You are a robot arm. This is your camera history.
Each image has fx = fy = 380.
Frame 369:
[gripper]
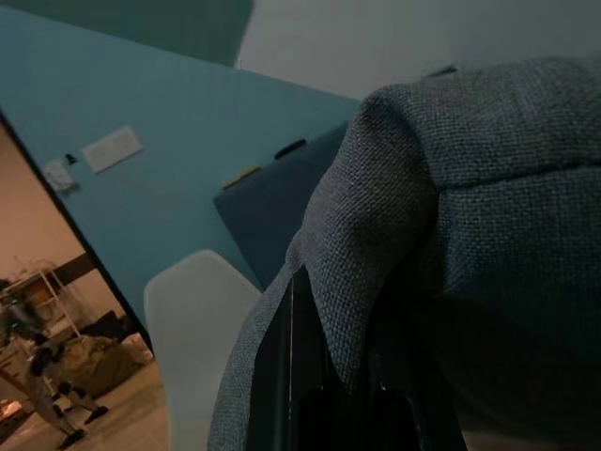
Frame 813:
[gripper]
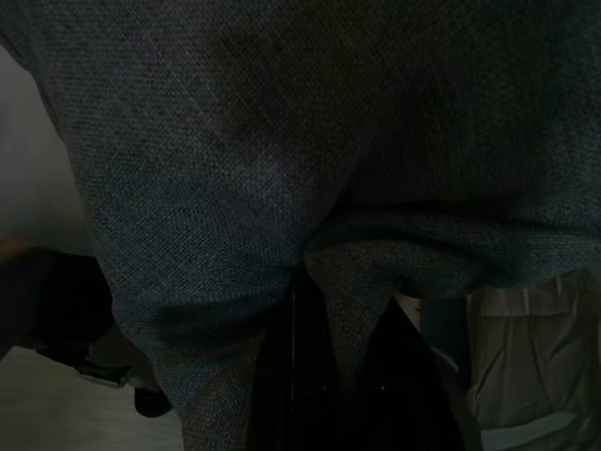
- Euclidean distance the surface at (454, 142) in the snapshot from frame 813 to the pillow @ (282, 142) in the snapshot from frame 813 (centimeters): 2.8
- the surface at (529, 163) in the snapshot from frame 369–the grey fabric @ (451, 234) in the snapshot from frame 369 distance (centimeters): 1.8
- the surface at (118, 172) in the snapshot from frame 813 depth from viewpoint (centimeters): 7.3
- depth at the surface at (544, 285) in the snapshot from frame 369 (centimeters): 6.9
